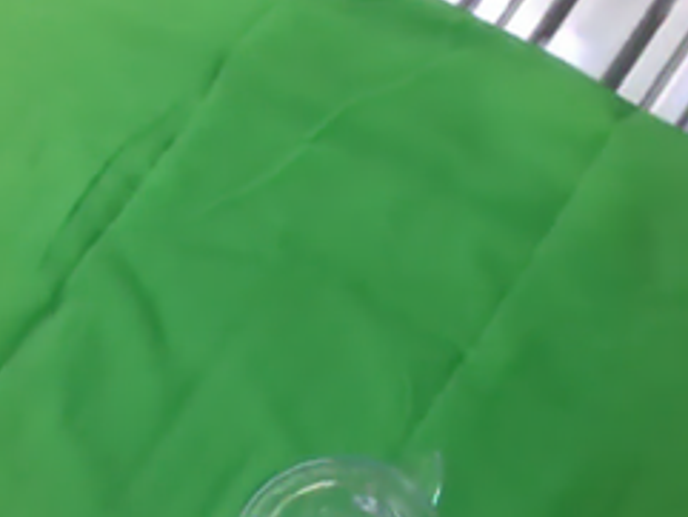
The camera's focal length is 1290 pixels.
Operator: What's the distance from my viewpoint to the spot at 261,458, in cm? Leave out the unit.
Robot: 57.3
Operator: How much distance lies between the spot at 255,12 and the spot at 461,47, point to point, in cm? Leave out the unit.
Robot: 10.4
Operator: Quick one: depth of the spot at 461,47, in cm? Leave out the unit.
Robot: 61.6
